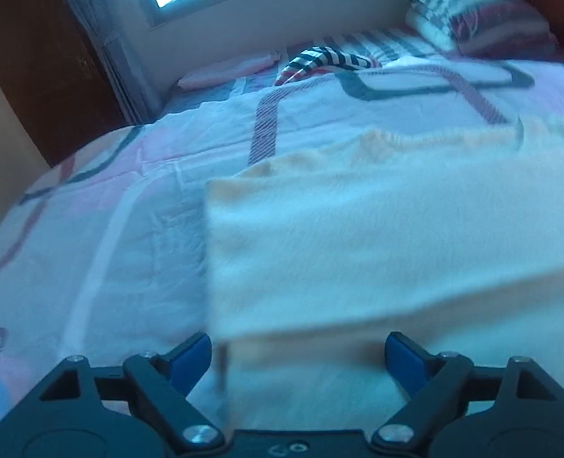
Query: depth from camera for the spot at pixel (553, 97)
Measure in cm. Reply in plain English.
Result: From where the picture was taken, the spot at pixel (553, 97) is about 27.4 centimetres away.
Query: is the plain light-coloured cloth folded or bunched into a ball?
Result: folded, mostly flat
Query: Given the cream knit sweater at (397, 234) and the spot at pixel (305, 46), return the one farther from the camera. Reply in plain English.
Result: As for the cream knit sweater at (397, 234) and the spot at pixel (305, 46), the farther away is the spot at pixel (305, 46).
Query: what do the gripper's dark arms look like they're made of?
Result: they look like they're made of black plastic.
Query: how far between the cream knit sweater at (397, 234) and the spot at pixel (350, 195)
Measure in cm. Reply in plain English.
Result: Measured point to point, the cream knit sweater at (397, 234) and the spot at pixel (350, 195) are 4.9 centimetres apart.
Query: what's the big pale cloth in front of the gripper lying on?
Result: it's lying on a bed with a patterned sheet.
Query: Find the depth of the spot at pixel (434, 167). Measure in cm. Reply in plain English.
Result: The image puts the spot at pixel (434, 167) at a depth of 22.7 centimetres.
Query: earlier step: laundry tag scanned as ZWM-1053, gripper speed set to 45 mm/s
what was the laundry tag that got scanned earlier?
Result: ZWM-1053
